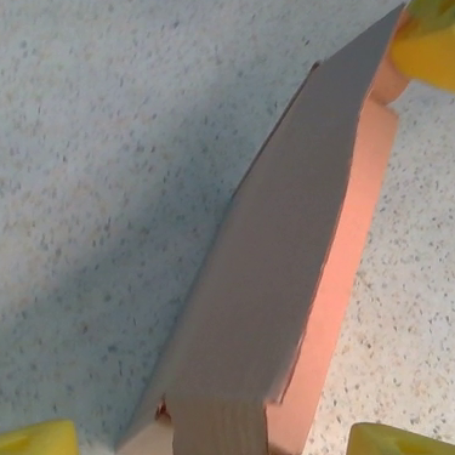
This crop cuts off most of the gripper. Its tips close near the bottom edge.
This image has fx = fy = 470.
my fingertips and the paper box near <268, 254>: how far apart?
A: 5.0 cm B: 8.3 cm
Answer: A
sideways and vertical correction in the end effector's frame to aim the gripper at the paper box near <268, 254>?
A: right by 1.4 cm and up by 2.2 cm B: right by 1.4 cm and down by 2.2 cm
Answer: A
